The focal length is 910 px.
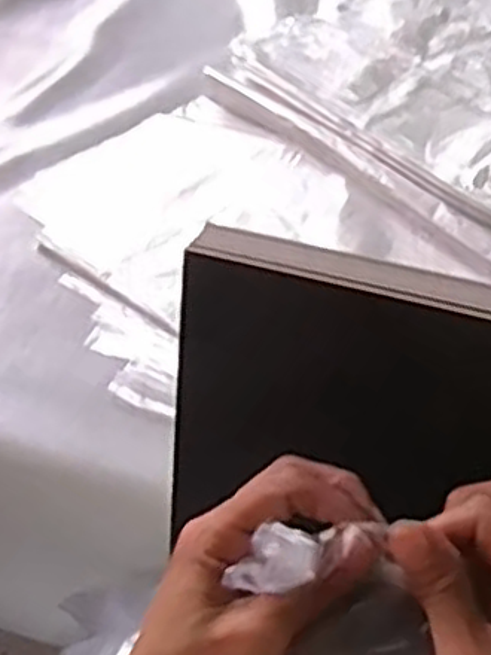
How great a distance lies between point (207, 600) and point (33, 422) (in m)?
0.24

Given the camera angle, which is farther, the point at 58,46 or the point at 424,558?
the point at 58,46

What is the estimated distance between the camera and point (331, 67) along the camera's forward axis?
72.3 cm

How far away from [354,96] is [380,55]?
5.9 centimetres

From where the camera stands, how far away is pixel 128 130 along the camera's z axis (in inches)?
28.17

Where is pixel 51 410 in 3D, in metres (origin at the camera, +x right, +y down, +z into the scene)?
(-0.112, 0.048, 0.546)

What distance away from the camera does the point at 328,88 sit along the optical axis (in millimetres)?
709

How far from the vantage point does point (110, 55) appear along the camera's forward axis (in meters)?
0.78

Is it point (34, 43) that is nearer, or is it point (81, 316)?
point (81, 316)

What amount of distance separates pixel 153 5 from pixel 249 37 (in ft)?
0.38

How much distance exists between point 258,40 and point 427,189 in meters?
0.21

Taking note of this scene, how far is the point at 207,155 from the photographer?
691 mm

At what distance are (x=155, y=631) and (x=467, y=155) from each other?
1.448 ft

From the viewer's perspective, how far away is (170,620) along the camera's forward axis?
330 mm

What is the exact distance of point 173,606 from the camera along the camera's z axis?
1.089ft

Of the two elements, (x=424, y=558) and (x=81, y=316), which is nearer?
(x=424, y=558)

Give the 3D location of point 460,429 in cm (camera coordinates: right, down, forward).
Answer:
(10.8, 5.1, 44.6)

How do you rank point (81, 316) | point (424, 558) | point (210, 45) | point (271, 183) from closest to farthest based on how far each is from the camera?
point (424, 558), point (81, 316), point (271, 183), point (210, 45)

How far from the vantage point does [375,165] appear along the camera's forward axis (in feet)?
2.15

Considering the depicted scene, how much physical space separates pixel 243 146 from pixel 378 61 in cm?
13.7

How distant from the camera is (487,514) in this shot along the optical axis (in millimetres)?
320

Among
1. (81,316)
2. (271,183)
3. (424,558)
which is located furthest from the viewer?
(271,183)

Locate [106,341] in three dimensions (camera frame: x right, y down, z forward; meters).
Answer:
(-0.085, 0.008, 0.574)
